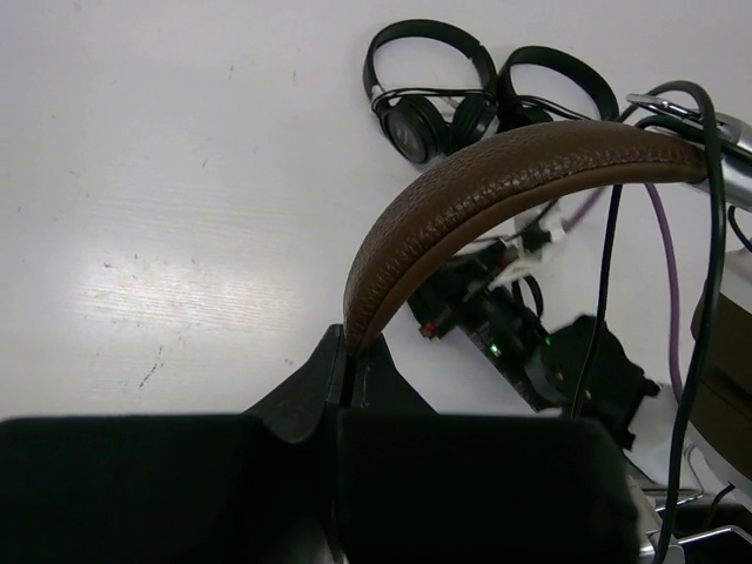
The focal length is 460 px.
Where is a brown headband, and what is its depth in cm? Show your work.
Position in the image: (525, 167)
Edge pixels: (347, 285), (647, 131)
Size in the image = sqrt((647 - 347)^2 + (285 - 131)^2) = 337 px
Actual size: about 7.6 cm
Distance from the camera = focal length * actual size / size in the image = 460 * 7.6 / 337 = 10.4 cm
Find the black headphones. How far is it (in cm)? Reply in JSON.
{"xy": [416, 128], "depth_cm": 44.2}
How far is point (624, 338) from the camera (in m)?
0.535
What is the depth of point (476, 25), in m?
0.542
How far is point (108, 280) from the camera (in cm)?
42.0
